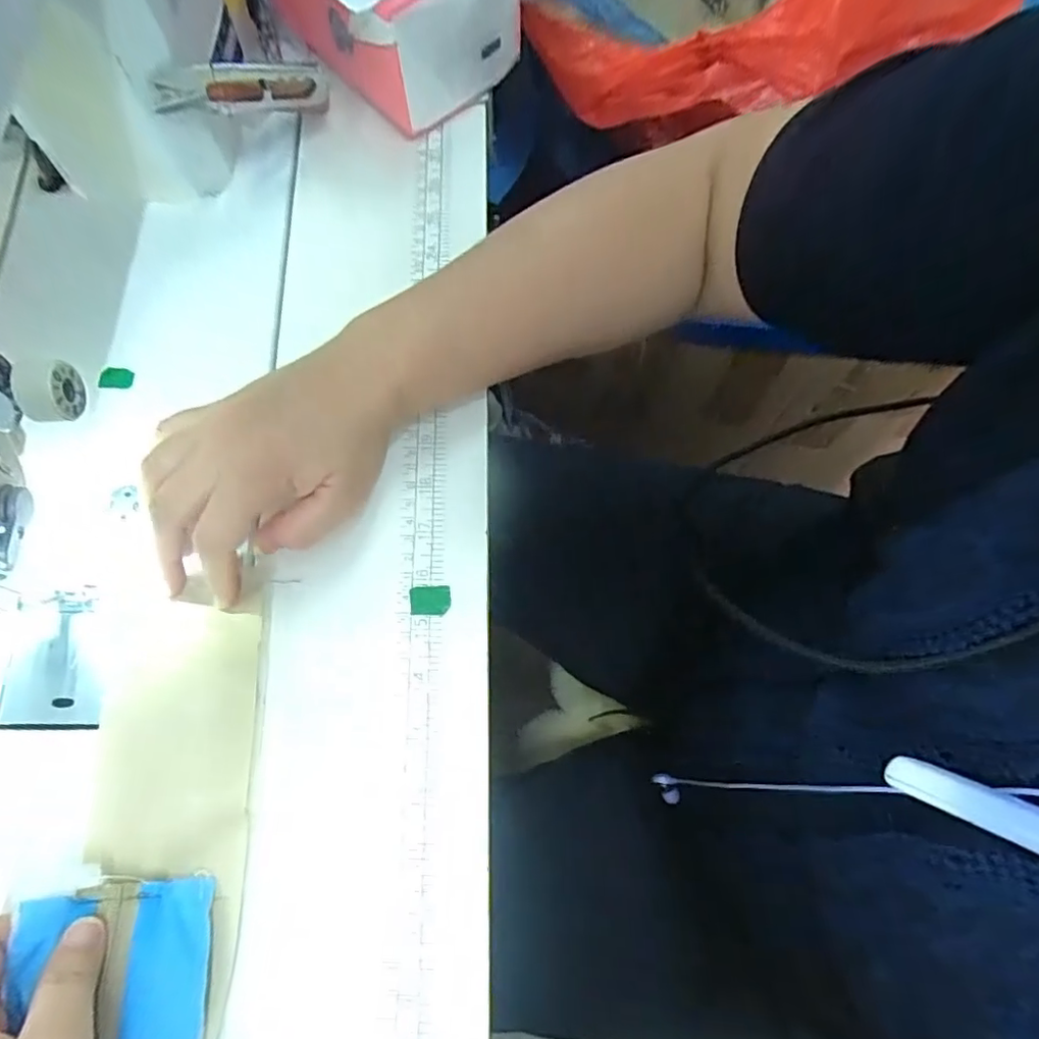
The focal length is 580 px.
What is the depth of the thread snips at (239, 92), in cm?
33.2
